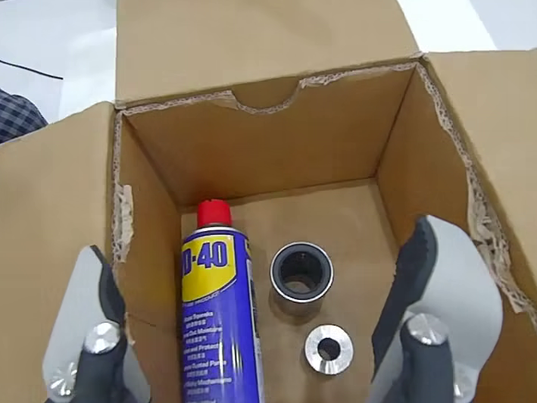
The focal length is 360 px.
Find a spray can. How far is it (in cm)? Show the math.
Position in the image: (220, 329)
Opposite edges: (180, 315), (255, 309)
Apparent span = √((255 - 180)² + (315 - 309)²) = 75 px
Physical span ≈ 6.2 cm
Depth = focal length · physical span / apparent span = 360 · 6.2 / 75 = 29.8 cm
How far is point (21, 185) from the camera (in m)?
0.25
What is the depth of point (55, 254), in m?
0.22
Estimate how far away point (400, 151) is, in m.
0.32
